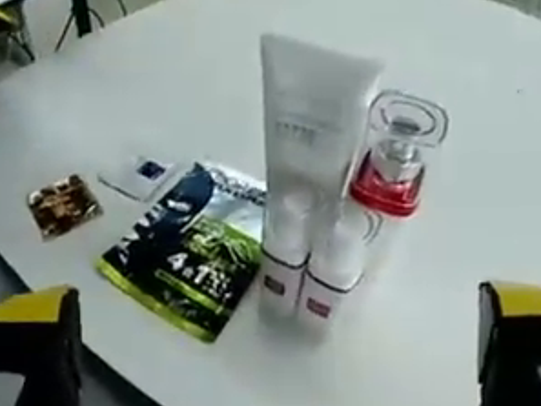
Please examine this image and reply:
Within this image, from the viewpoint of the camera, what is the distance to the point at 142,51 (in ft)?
1.76

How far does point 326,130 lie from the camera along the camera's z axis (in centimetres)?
18.6

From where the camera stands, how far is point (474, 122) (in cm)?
44.1

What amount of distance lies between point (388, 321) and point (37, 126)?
17.13 inches

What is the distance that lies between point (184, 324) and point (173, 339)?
0.01 m

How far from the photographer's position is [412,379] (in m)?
0.24

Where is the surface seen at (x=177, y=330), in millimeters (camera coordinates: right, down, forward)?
(-66, 94, 262)

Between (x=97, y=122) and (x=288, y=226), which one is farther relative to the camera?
(x=97, y=122)

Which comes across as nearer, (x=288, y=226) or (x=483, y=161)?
(x=288, y=226)

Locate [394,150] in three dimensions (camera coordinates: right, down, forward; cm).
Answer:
(5.9, -2.4, 17.6)

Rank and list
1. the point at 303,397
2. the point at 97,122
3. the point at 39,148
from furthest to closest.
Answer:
the point at 97,122 > the point at 39,148 > the point at 303,397

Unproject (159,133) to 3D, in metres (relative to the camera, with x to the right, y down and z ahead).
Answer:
(-0.123, -0.073, 0.407)

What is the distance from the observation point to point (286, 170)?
210 millimetres

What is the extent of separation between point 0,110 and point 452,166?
57.8 centimetres

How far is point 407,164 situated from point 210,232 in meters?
0.19

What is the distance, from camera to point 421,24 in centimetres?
66.4

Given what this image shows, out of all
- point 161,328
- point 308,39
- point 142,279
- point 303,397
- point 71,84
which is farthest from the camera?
point 308,39

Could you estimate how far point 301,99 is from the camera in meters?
0.18

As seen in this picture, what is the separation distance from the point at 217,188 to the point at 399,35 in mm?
473

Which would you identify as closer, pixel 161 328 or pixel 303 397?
pixel 303 397

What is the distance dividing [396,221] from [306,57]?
0.09 m

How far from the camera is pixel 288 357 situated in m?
0.25

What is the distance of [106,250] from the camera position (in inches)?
11.94
